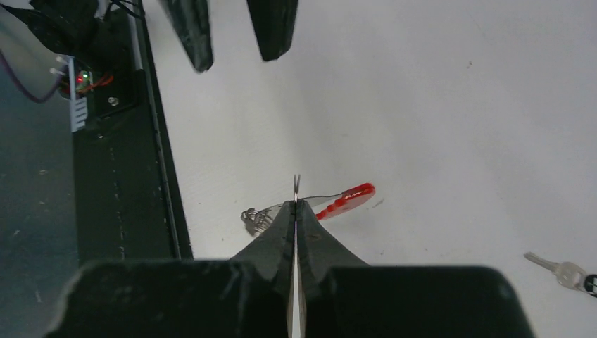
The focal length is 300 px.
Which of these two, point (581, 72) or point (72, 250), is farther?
point (72, 250)

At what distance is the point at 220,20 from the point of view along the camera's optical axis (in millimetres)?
477

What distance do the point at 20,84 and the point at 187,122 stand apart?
1.109 feet

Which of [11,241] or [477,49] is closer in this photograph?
[477,49]

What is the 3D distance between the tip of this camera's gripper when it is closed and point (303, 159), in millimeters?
238

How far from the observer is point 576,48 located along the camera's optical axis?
14.44 inches

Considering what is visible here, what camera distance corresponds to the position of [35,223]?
428 mm

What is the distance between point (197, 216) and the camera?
38.7cm

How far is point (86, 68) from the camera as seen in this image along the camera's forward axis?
0.480 metres

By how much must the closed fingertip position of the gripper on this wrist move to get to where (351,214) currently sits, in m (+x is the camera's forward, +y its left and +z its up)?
(0.206, -0.063, -0.032)

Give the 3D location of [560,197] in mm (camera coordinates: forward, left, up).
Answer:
(323, -280, -28)

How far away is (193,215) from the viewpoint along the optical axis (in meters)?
0.388

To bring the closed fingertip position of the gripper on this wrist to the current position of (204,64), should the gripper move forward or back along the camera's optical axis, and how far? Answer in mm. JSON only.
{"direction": "back", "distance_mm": 41}

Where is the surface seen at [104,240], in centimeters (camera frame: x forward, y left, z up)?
(39.9, 25.8, -9.1)

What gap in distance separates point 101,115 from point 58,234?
180 mm

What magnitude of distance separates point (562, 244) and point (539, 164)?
87 millimetres

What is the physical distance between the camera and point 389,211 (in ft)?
1.144

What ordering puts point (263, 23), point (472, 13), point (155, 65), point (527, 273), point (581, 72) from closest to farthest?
point (263, 23), point (527, 273), point (581, 72), point (472, 13), point (155, 65)

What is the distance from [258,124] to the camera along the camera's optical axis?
1.349ft

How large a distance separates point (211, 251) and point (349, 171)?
0.639 feet

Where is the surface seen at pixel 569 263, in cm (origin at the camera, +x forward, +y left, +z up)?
(30.4, -27.3, -9.3)

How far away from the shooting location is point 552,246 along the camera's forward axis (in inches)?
12.25

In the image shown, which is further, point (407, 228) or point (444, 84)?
point (444, 84)

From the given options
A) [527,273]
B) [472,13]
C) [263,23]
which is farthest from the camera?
[472,13]

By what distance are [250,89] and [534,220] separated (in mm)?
377

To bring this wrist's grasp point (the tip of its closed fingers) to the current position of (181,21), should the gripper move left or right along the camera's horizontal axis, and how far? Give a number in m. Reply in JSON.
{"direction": "left", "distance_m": 0.037}

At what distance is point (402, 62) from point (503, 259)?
264 millimetres
